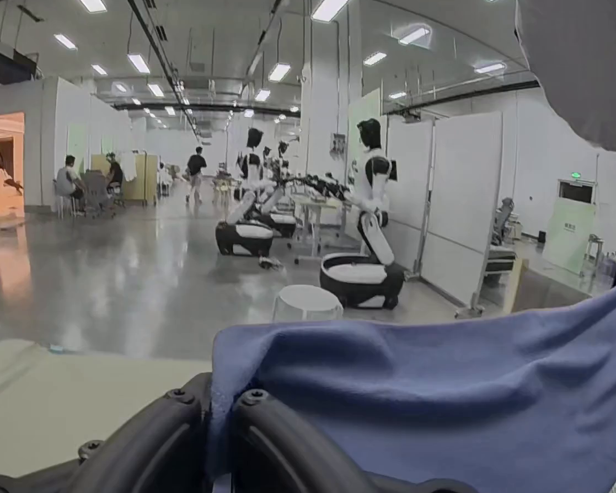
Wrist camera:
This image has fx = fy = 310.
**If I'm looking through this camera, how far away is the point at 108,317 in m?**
1.9 meters

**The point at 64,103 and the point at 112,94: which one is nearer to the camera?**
The point at 64,103

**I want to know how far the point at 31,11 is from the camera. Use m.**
3.8 meters

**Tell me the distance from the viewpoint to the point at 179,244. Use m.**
4.2 meters

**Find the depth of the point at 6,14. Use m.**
3.3 meters

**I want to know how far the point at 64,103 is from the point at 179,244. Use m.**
4.7 meters

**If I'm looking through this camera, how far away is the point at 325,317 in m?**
1.5 meters

